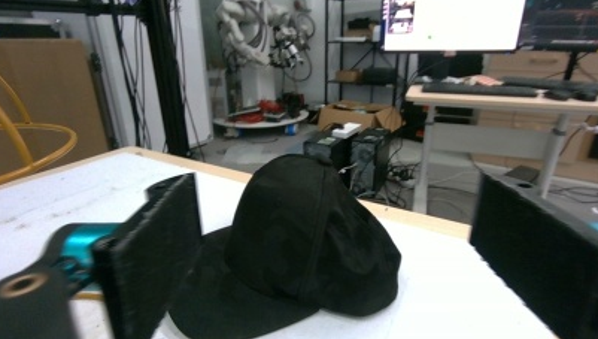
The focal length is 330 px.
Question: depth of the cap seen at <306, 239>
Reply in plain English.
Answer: Looking through the camera, the cap seen at <306, 239> is about 0.28 m away.

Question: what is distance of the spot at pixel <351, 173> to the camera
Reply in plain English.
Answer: The estimated depth of the spot at pixel <351, 173> from the camera is 1.88 m.

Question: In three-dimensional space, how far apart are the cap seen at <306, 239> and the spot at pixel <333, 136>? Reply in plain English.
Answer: The straight-line distance between the cap seen at <306, 239> and the spot at pixel <333, 136> is 1.54 m.

